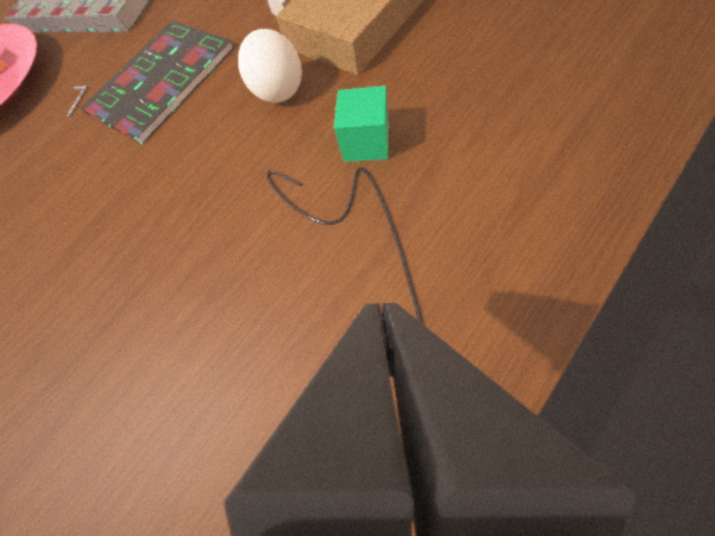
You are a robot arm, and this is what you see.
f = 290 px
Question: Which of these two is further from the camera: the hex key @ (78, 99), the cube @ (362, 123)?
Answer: The hex key

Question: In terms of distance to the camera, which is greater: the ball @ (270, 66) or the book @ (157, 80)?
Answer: The book

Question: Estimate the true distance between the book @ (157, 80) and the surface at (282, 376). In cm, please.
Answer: 42.2 centimetres

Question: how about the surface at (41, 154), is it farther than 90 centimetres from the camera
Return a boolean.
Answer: False

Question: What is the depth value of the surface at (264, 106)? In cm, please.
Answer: 35.1 centimetres

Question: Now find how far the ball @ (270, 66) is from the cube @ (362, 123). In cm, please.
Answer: 12.6 centimetres

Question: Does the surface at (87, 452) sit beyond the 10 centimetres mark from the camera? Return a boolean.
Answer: True

